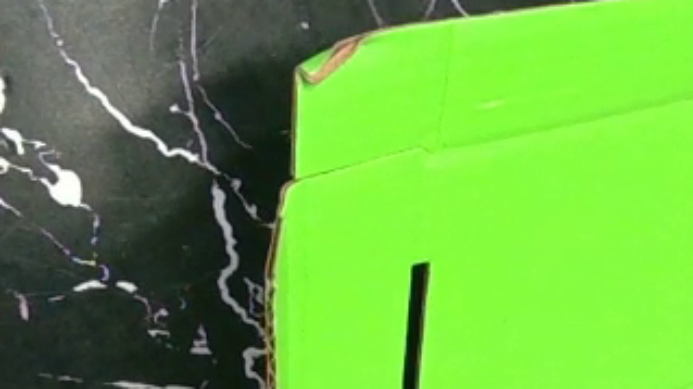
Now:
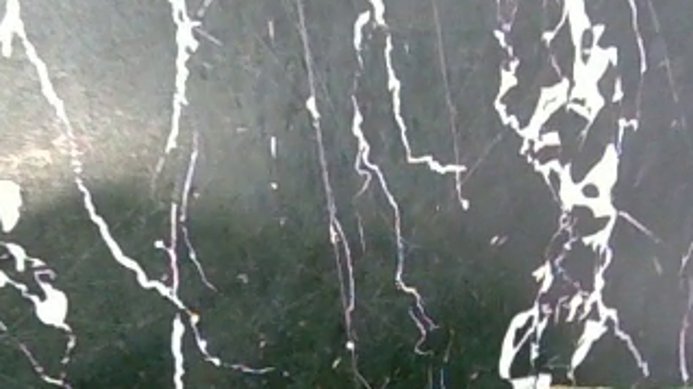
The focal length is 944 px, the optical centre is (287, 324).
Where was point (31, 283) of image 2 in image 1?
[37, 166]
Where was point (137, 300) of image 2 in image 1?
[162, 171]
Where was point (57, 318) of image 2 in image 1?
[74, 198]
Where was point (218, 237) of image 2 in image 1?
[246, 93]
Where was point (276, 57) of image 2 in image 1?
out of view
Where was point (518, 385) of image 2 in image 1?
out of view
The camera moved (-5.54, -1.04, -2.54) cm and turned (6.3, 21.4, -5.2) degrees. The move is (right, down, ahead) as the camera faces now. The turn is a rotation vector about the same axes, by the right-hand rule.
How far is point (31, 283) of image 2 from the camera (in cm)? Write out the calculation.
Same point in image 1: (37, 166)
Lens distortion: small
Corrected for the turn = (37, 166) rotated by (-6.3, -21.4, 5.2) degrees = (-382, 208)
Shift in x = -382 - 31 = -413 px
Pixels from centre = -382 - 287 = -669 px
Depth = (focal length * move right - pixels from centre * move ahead) / shift = (944 * (-5.54) - (-669) * (-2.54)) / (-413) = (-5229.76 - 1699.26) / (-413) = -6929.02 / (-413) = 16.8 cm
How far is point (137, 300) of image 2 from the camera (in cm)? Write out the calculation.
Same point in image 1: (162, 171)
Lens distortion: small
Corrected for the turn = (162, 171) rotated by (-6.3, -21.4, 5.2) degrees = (-218, 235)
Shift in x = -218 - 137 = -355 px
Pixels from centre = -218 - 287 = -505 px
Depth = (focal length * move right - pixels from centre * move ahead) / shift = (944 * (-5.54) - (-505) * (-2.54)) / (-355) = (-5229.76 - 1282.7) / (-355) = -6512.46 / (-355) = 18.3 cm
